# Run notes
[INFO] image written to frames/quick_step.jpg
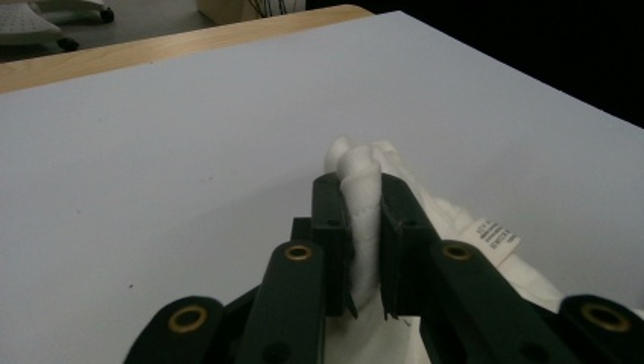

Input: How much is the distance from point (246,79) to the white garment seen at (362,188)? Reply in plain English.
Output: It's about 0.274 m.
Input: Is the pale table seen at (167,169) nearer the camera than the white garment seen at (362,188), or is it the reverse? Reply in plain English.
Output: Closer: the white garment
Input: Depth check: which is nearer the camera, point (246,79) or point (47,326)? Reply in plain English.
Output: Point (47,326), I think.
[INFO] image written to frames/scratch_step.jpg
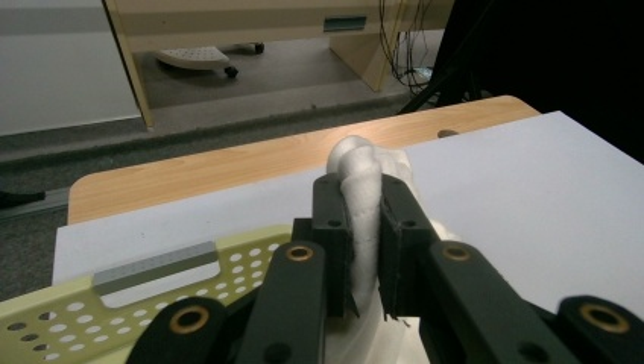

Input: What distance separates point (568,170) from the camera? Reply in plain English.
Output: 0.498 m, roughly.
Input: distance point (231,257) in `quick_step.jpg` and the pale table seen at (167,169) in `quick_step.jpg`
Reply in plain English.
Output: Somewhere around 0.089 m.
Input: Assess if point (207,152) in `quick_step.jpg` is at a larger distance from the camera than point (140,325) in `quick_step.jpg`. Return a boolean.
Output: True
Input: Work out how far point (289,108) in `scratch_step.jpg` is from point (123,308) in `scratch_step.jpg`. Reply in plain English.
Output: 1.422 m
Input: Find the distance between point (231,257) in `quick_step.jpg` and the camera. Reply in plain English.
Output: That's 0.197 m.
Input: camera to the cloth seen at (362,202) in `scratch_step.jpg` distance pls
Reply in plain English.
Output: 0.094 m, roughly.
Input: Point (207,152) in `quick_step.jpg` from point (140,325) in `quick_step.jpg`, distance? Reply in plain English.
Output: Looks like 0.131 m.
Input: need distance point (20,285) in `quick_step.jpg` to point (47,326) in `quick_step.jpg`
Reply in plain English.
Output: 0.031 m
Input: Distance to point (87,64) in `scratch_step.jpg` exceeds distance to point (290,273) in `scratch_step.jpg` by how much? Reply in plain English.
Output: Close to 1.039 m.
